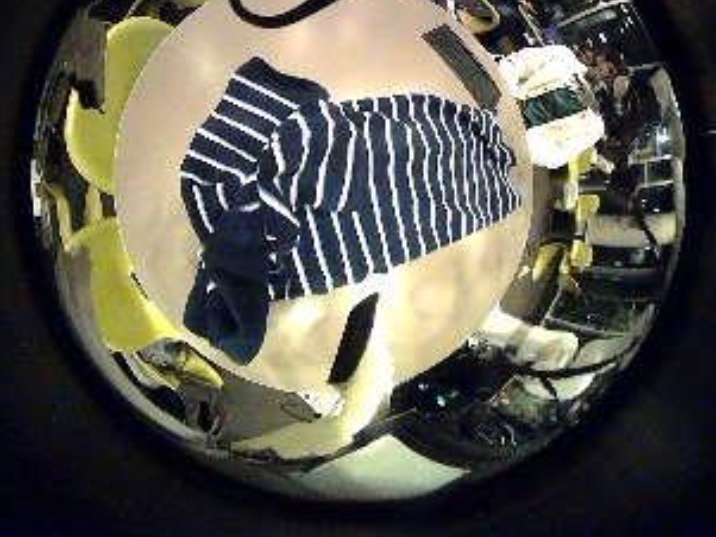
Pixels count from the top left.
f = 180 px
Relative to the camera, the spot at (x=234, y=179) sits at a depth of 15.0 cm.
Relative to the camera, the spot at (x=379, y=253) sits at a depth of 23.0 cm.
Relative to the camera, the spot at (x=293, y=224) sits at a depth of 12.5 cm.
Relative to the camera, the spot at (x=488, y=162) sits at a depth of 24.2 cm.
